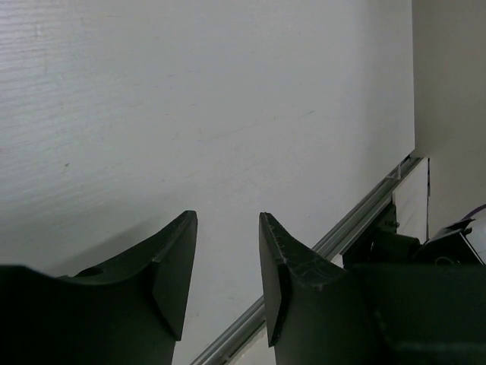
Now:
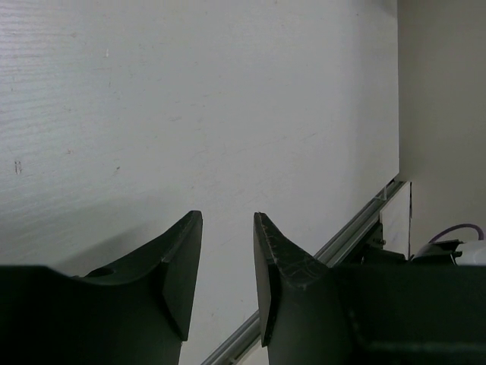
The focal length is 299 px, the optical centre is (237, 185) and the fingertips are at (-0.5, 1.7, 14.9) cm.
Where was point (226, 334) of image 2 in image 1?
[217, 333]
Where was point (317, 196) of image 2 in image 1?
[318, 180]
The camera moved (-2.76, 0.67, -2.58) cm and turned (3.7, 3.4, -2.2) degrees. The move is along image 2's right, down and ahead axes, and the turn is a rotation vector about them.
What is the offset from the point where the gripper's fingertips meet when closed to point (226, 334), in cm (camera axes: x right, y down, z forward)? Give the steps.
In image 1: (217, 333)
Lens distortion: small
Corrected for the turn = (217, 333) rotated by (-3.7, -3.4, 2.2) degrees = (192, 358)
Parallax in x = 192 - 226 = -34 px
Pixels from centre = 192 - 237 = -45 px
Depth = (focal length * move right - pixels from centre * move ahead) / parallax = (299 * (-2.76) - (-45) * (-2.58)) / (-34) = (-825.24 - 116.1) / (-34) = -941.34 / (-34) = 27.7 cm
Right of the camera: about -1.0 cm
Down from the camera: about 14.0 cm
From the fingertips = (right, down, depth) - fingertips = (-1.0, 14.0, 27.7) - (-0.5, 1.7, 14.9) = (-0.5, 12.3, 12.8) cm
Is that point where the fingertips would close? no
